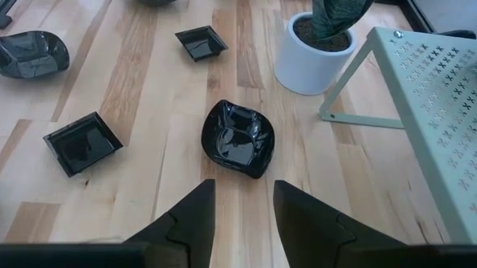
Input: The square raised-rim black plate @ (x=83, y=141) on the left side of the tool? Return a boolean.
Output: true
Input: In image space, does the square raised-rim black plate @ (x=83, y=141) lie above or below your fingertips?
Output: The square raised-rim black plate @ (x=83, y=141) appears above the fingertips in the picture.
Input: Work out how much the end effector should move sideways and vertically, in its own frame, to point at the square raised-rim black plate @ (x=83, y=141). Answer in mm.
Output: It's 166 millimetres to the left and 41 millimetres down.
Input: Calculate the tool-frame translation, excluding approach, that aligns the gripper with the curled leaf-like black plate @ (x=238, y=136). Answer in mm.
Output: The alignment correction needed for the curled leaf-like black plate @ (x=238, y=136) in the gripper frame is 10 millimetres to the right and 41 millimetres down.
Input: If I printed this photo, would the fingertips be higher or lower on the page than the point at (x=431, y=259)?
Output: In the photo, the fingertips appear higher than the point at (x=431, y=259).
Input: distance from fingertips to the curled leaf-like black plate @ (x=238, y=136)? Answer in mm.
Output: Estimated at 203 millimetres.
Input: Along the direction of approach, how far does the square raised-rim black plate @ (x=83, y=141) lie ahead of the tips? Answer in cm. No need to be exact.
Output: 18 centimetres ahead.
